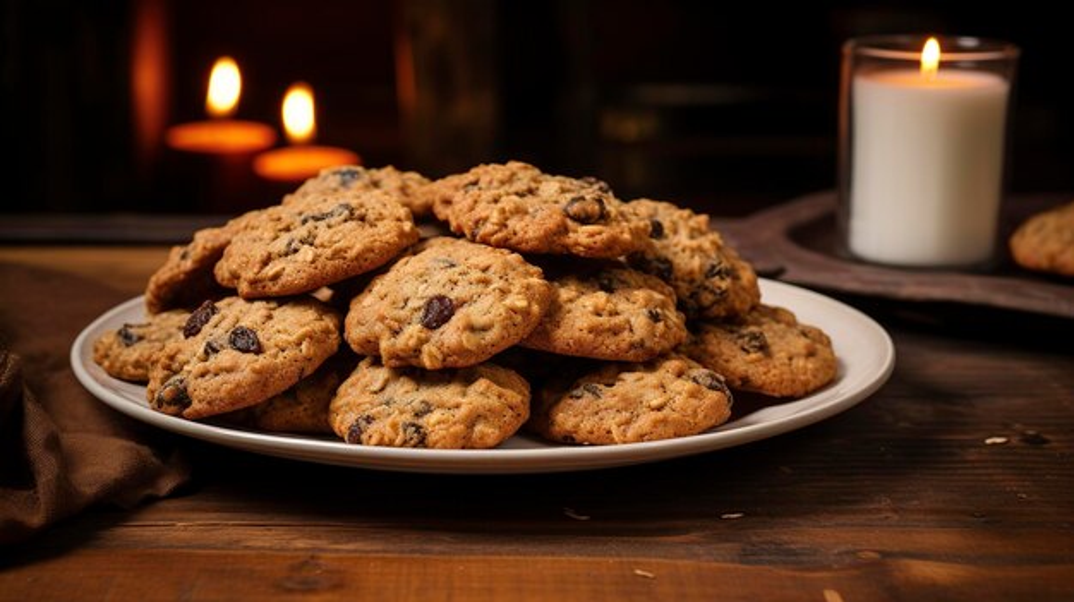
Which object has the greater depth, the chocolate chip cookie at pixel (537, 211) or the glass candle holder? Use a full sentence. As for the chocolate chip cookie at pixel (537, 211) and the glass candle holder, the farther away is the glass candle holder.
depth of the plate of cookies at pixel (476, 333)
(Unit: metres) Use a full sentence. The camera depth at the plate of cookies at pixel (476, 333) is 0.638 m.
Distance of the surface at (464, 266) from the lens? (Unit: metres) Answer in a sentence. The distance from the camera to the surface at (464, 266) comes out to 0.663 m.
